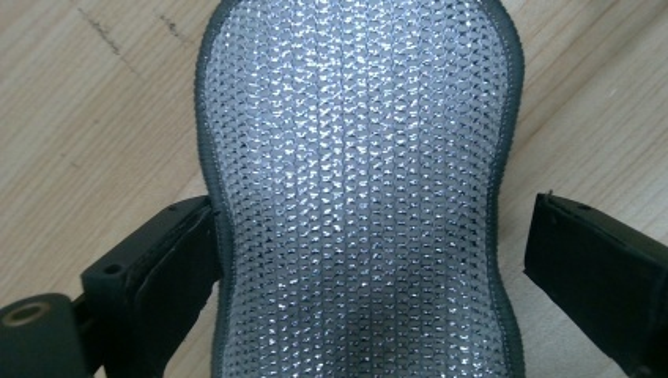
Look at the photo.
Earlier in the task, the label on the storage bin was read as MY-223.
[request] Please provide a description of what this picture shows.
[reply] A silvery, textured pad with dark edging and a narrowed middle lies on a light wooden surface between two black gripper fingers.
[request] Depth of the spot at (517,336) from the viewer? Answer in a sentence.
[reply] Along the camera's viewing axis, the spot at (517,336) is 10 cm out.
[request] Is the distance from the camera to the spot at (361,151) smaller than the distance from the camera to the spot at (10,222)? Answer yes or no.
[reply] yes
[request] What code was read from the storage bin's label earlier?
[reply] MY-223
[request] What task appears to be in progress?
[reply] Grasping or releasing a textured pad.
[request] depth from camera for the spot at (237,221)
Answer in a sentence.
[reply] From where the picture was taken, the spot at (237,221) is about 9 cm away.
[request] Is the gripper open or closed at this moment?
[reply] The gripper is open.
